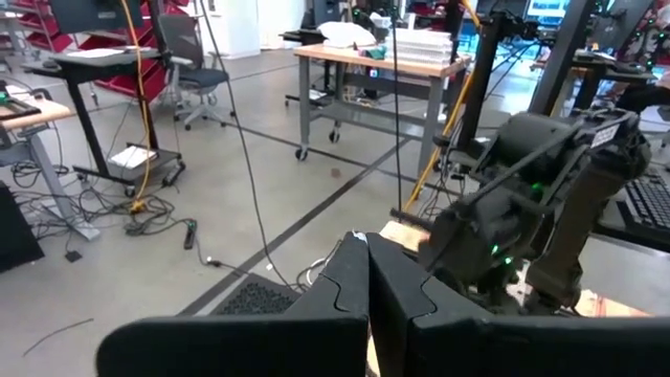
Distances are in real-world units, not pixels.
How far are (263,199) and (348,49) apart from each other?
148.2 centimetres

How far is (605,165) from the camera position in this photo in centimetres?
46.5

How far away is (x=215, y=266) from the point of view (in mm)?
2038

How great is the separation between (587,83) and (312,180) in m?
2.686

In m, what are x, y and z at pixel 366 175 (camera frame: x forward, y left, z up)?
(3.147, -0.268, 0.154)

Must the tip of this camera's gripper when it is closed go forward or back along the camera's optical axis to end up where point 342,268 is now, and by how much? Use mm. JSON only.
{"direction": "back", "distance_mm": 32}

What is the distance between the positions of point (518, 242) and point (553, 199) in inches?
1.99

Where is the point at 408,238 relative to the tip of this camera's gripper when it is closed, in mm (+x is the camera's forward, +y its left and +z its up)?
(832, -187, -109)

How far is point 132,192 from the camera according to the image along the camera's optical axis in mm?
2644

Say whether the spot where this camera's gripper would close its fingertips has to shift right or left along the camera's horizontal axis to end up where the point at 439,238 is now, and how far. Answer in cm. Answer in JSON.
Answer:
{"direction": "right", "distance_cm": 8.9}

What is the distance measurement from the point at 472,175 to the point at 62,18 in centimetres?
279.9

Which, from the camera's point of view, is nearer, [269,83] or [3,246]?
[3,246]

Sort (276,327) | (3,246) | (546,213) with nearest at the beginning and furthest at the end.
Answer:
(276,327) < (546,213) < (3,246)

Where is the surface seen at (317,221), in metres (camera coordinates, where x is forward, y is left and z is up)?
(2.481, 0.147, -0.214)

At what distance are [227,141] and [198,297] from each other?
228.0 cm

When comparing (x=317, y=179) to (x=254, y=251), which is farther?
(x=317, y=179)

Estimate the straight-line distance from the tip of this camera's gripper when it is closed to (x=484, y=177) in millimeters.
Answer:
265

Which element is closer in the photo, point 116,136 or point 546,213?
point 546,213

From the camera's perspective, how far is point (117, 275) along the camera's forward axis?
6.310 feet

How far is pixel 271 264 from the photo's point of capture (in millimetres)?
2068

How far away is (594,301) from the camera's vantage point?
30.08 inches

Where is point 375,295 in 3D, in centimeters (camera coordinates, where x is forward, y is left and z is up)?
(8.3, -0.9, -2.5)

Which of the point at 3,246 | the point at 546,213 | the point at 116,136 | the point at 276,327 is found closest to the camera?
the point at 276,327

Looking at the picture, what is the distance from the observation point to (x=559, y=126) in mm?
312

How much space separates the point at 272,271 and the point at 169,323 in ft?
6.791

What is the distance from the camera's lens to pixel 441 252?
33.3 cm

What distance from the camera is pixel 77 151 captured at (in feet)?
9.924
